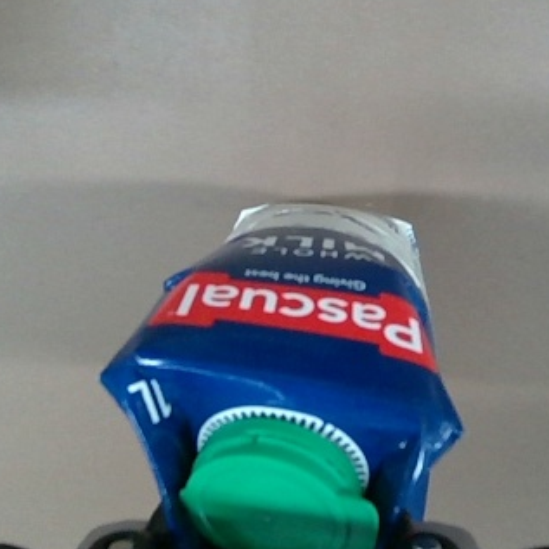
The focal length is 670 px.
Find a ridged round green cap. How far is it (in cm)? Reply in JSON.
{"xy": [279, 487], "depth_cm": 11.3}
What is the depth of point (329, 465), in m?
0.114
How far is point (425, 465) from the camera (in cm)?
11.8
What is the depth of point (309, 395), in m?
0.115
